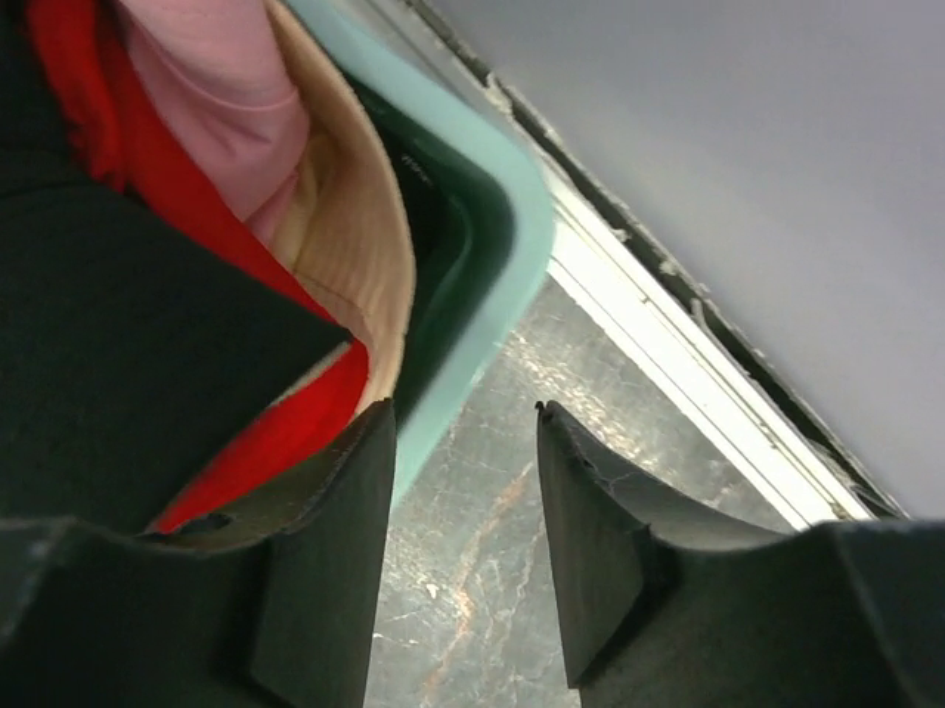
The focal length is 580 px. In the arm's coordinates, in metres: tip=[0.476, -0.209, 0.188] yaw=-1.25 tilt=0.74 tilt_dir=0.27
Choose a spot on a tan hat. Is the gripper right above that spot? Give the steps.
Tan hat: at (352, 251)
Spot straight below the gripper: (460, 394)
Error right in the image ≈ -0.034 m
Error up in the image ≈ 0.044 m
Image right, in the arm's axes = (cos(yaw), sin(yaw)) = (cos(-1.25), sin(-1.25)) = (0.315, -0.949)
Image up, in the arm's axes = (-sin(yaw), cos(yaw)) = (0.949, 0.315)
Move = error right × image right + error up × image up = -0.034 × (0.315, -0.949) + 0.044 × (0.949, 0.315) = (0.031, 0.046) m
Goal = tip + move = (0.476, -0.209) + (0.031, 0.046) = (0.507, -0.163) m
Distance to move = √(0.031² + 0.046²) = 0.055 m
Lined up (within 0.02 m)? 0.055 ≥ 0.02, so no
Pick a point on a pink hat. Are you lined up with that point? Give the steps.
Pink hat: at (223, 103)
Spot straight below the gripper: (460, 394)
Error right in the image ≈ -0.061 m
Error up in the image ≈ 0.079 m
Image right, in the arm's axes = (cos(yaw), sin(yaw)) = (cos(-1.25), sin(-1.25)) = (0.315, -0.949)
Image up, in the arm's axes = (-sin(yaw), cos(yaw)) = (0.949, 0.315)
Move = error right × image right + error up × image up = -0.061 × (0.315, -0.949) + 0.079 × (0.949, 0.315) = (0.056, 0.083) m
Goal = tip + move = (0.476, -0.209) + (0.056, 0.083) = (0.532, -0.126) m
Distance to move = √(0.056² + 0.083²) = 0.100 m
Lined up (within 0.02 m)? 0.100 ≥ 0.02, so no
